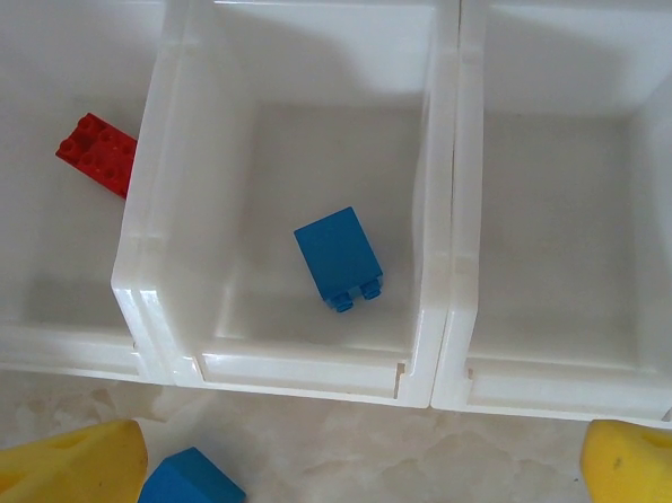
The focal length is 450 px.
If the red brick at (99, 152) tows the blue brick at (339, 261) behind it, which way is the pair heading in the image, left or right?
left

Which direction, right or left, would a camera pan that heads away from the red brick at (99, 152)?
right

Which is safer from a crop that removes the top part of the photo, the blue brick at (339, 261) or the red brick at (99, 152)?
the blue brick

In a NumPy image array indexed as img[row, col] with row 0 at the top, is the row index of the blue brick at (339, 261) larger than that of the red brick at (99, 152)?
yes

